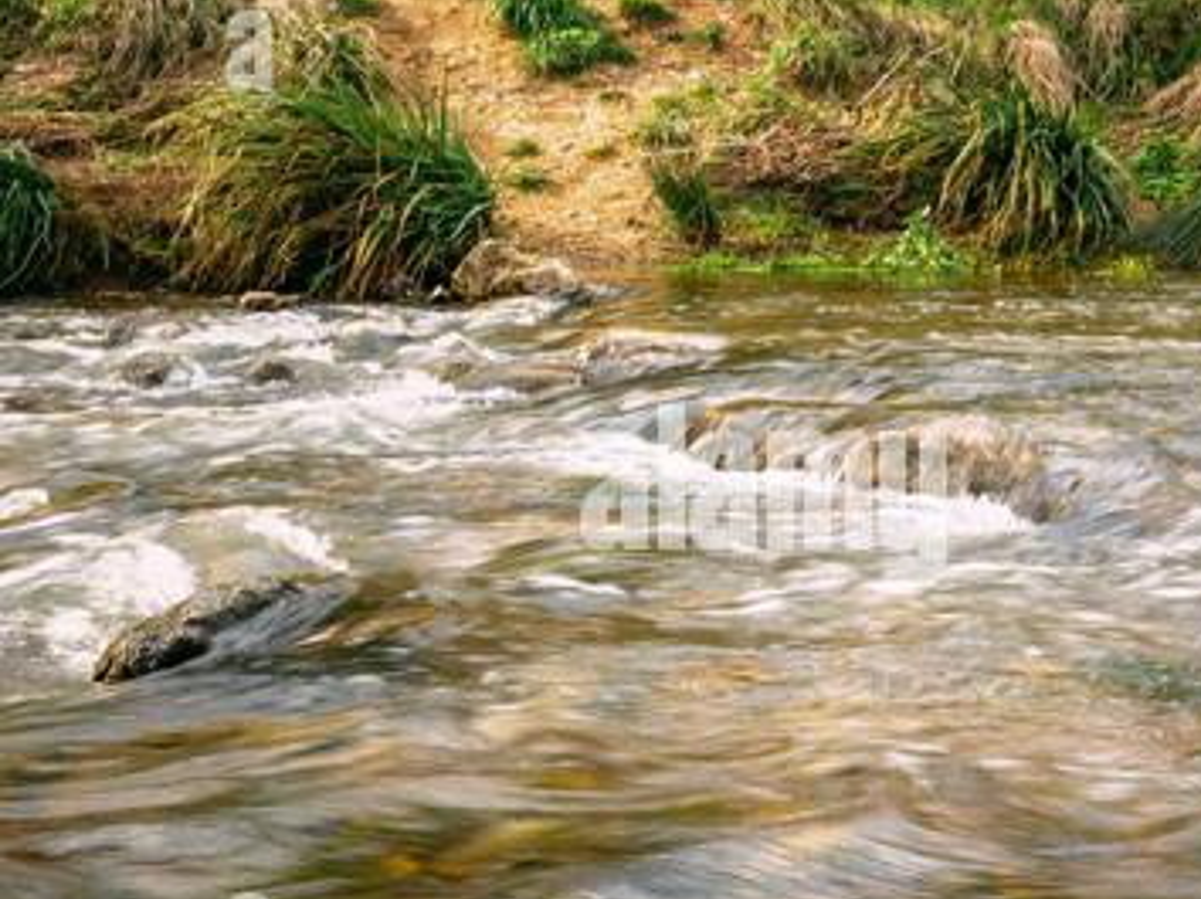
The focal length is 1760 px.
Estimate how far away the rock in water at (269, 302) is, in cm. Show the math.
Edge pixels: (237, 300), (302, 300)
True size ≈ 39.1 cm
Apparent size = 302 - 237 = 65 px
Depth = focal length * true size / apparent size = 1760 * 39.1 / 65 = 1058.7 cm
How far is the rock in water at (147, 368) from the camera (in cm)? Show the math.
Edge pixels: (118, 373), (176, 368)
True size ≈ 28.0 cm
Apparent size = sqrt((176 - 118)^2 + (373 - 368)^2) = 58 px
Depth = focal length * true size / apparent size = 1760 * 28.0 / 58 = 849.7 cm
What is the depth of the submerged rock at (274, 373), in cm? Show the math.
Edge pixels: (246, 376), (296, 373)
True size ≈ 24.0 cm
Apparent size = sqrt((296 - 246)^2 + (376 - 373)^2) = 50 px
Depth = focal length * true size / apparent size = 1760 * 24.0 / 50 = 844.8 cm
